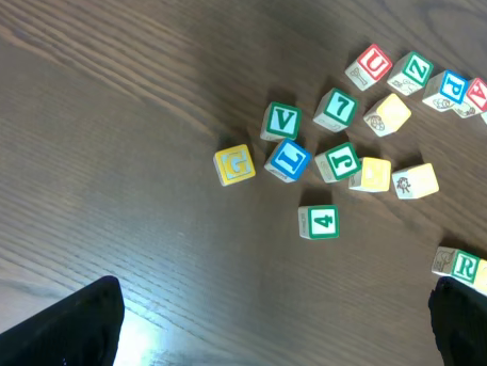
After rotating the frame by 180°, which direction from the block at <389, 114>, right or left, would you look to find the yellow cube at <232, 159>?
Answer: right
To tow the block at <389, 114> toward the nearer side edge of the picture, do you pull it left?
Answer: no
